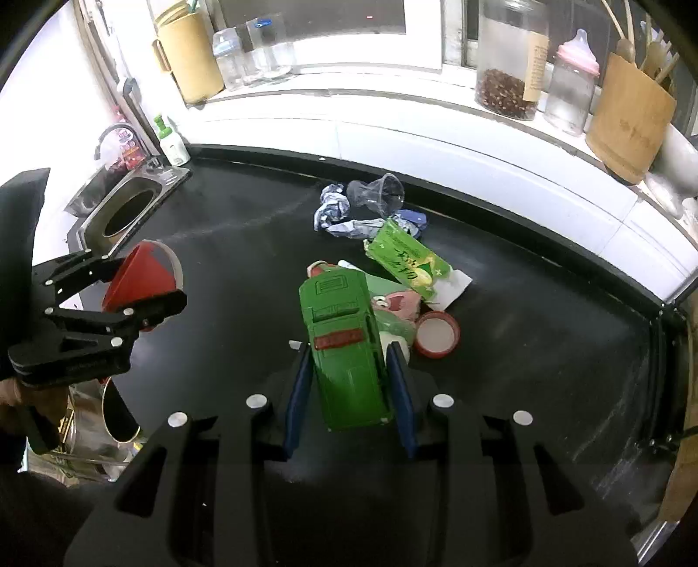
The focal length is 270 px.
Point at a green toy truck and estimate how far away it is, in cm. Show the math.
Pixel: (345, 340)
Opposite edges: (313, 355), (379, 341)
Apparent size = sqrt((379 - 313)**2 + (355 - 341)**2) = 67 px
Physical size ~ 3.0 cm
Depth = focal length * physical size / apparent size = 270 * 3.0 / 67 = 12.1 cm
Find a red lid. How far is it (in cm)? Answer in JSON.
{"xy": [436, 334], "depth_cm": 28.5}
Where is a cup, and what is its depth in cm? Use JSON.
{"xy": [140, 279], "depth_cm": 13.5}
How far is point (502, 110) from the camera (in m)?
0.23
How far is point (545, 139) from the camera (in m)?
0.22
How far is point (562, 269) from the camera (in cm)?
31.4
